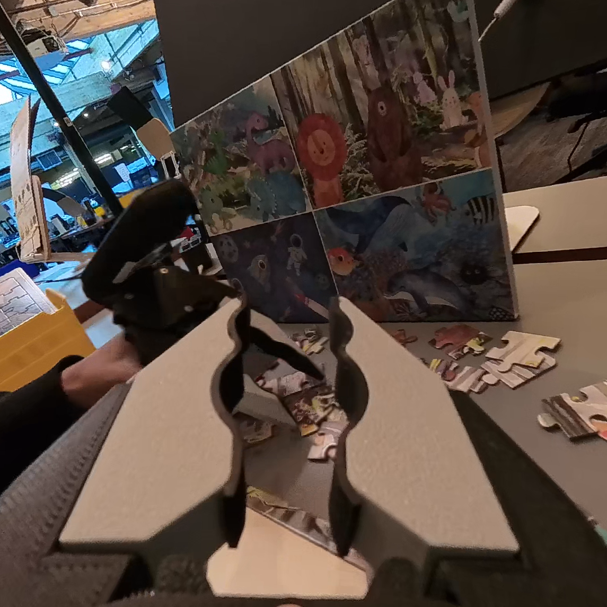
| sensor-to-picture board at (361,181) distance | 34.2cm |
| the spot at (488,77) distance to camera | 29.4cm |
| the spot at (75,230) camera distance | 455.3cm |
